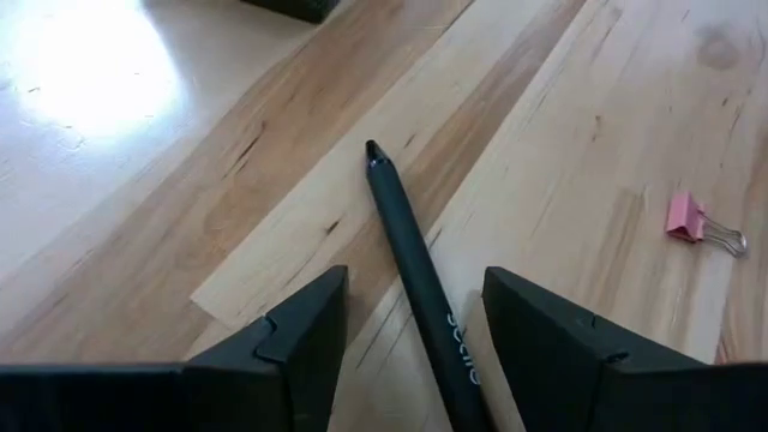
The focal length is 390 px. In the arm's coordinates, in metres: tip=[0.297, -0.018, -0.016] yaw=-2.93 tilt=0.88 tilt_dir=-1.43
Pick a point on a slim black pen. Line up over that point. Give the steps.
Slim black pen: pixel (414, 257)
Spot straight below the gripper: (422, 286)
Offset right in the image ≈ -0.002 m
Offset up in the image ≈ 0.008 m
Image right, in the arm's axes = (cos(yaw), sin(yaw)) = (cos(-2.93), sin(-2.93)) = (-0.978, -0.210)
Image up, in the arm's axes = (-sin(yaw), cos(yaw)) = (0.210, -0.978)
Move = offset right * image right + offset up * image up = -0.002 * (-0.978, -0.210) + 0.008 * (0.210, -0.978) = (0.004, -0.007) m
Goal = tip + move = (0.297, -0.018) + (0.004, -0.007) = (0.301, -0.025) m
Distance to move = sqrt(0.004^2 + (-0.007)^2) = 0.008 m
Already lined up (within 0.02 m)? 0.008 < 0.02, so yes
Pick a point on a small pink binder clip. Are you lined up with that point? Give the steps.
Small pink binder clip: pixel (687, 219)
Spot straight below the gripper: (422, 286)
Offset right in the image ≈ 0.093 m
Offset up in the image ≈ 0.028 m
Image right, in the arm's axes = (cos(yaw), sin(yaw)) = (cos(-2.93), sin(-2.93)) = (-0.978, -0.210)
Image up, in the arm's axes = (-sin(yaw), cos(yaw)) = (0.210, -0.978)
Move = offset right * image right + offset up * image up = 0.093 * (-0.978, -0.210) + 0.028 * (0.210, -0.978) = (-0.085, -0.047) m
Goal = tip + move = (0.297, -0.018) + (-0.085, -0.047) = (0.212, -0.065) m
Distance to move = sqrt((-0.085)^2 + (-0.047)^2) = 0.097 m
Lined up (within 0.02 m)? 0.097 >= 0.02, so no
